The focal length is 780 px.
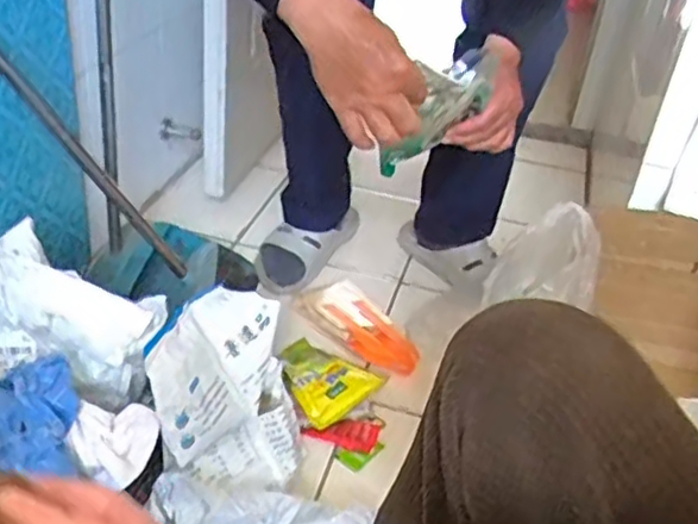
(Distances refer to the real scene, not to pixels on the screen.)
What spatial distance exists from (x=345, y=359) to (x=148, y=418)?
446 mm

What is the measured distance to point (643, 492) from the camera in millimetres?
413

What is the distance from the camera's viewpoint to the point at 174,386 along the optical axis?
0.775m

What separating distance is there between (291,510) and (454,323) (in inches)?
16.92

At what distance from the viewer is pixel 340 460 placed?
101.3 cm

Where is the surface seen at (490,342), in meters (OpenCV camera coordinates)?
(0.084, 0.048, 0.469)

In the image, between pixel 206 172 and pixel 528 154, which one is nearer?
pixel 206 172

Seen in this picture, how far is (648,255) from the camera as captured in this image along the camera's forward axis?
3.848ft

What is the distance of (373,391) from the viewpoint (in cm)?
111.0

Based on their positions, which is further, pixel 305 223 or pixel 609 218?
pixel 305 223

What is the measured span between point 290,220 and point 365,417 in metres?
0.389

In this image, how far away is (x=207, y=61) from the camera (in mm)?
1312

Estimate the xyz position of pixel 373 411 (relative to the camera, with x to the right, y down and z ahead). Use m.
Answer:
(0.035, 0.209, 1.092)

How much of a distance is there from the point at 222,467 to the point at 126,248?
0.468 m

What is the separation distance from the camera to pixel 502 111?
0.917m

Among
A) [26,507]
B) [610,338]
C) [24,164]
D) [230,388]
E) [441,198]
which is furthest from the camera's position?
[441,198]

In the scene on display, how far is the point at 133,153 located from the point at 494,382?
1.179 metres

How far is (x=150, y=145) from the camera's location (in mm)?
1476

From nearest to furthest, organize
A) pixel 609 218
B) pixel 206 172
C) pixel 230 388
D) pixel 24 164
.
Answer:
1. pixel 230 388
2. pixel 24 164
3. pixel 609 218
4. pixel 206 172

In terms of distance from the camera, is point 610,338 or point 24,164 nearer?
point 610,338

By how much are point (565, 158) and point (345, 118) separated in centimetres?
114.5

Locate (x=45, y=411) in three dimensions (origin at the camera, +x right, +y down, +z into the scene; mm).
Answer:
(-287, 141, 721)

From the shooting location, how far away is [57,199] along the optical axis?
112.3cm
